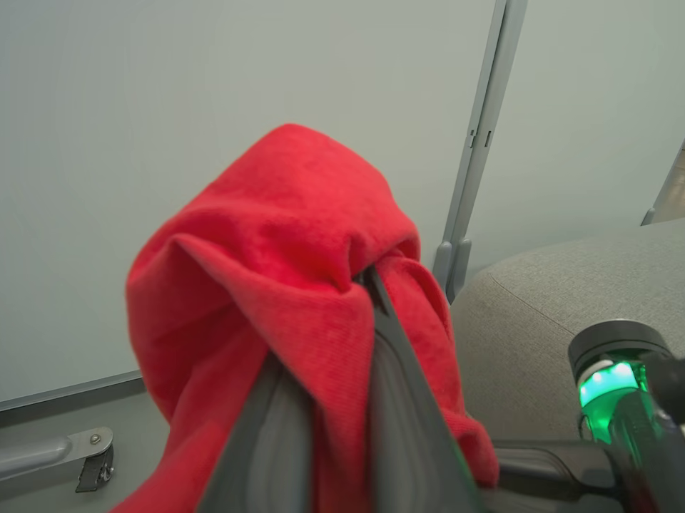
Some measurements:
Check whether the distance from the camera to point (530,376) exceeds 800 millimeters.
No.
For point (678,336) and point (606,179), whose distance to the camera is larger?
point (606,179)
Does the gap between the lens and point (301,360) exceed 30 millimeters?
Yes.
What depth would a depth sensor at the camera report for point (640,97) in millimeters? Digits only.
932
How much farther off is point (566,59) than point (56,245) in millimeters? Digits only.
280
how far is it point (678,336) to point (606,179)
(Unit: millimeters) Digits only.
820
